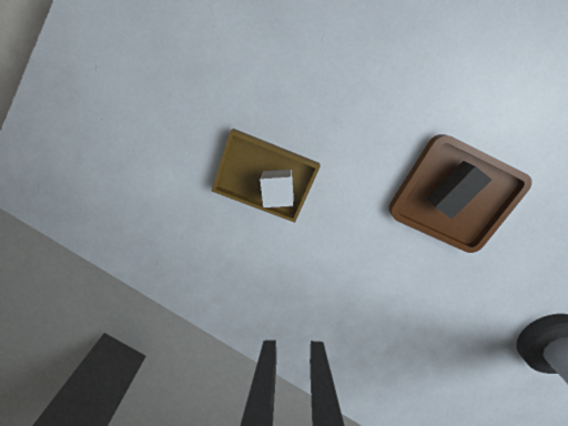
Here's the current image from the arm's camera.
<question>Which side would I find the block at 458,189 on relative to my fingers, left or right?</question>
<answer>It's right for the block at 458,189.</answer>
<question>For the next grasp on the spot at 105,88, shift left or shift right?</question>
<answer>I'm going with left.</answer>
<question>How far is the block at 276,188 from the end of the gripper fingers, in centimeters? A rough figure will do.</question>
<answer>Looks like 24 centimeters.</answer>
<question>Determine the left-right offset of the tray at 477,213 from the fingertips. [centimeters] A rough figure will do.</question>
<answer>Approximately 21 centimeters to the right.</answer>
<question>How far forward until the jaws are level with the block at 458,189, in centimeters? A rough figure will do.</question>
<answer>Around 24 centimeters to go.</answer>
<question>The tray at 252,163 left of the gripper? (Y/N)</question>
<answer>Y</answer>
